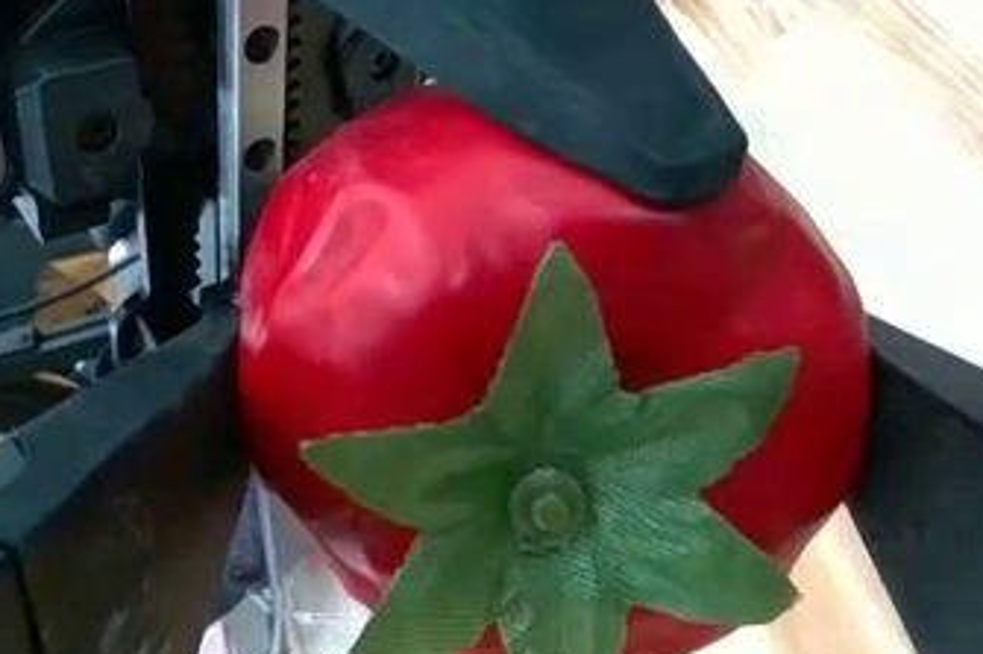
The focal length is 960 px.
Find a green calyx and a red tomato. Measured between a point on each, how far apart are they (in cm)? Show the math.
Green calyx: at (544, 488), depth ≈ 8.2 cm
Red tomato: at (415, 218), depth ≈ 8.7 cm
Gap in the image plane ≈ 2.5 cm
Depth gap = 8.7 - 8.2 = 0.5 cm
Total distance = sqrt(gap in the image plane^2 + depth gap^2) = sqrt(2.5^2 + 0.5^2) = 2.5 cm
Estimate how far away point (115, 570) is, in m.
0.071
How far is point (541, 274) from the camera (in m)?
0.081
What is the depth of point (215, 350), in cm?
9.4
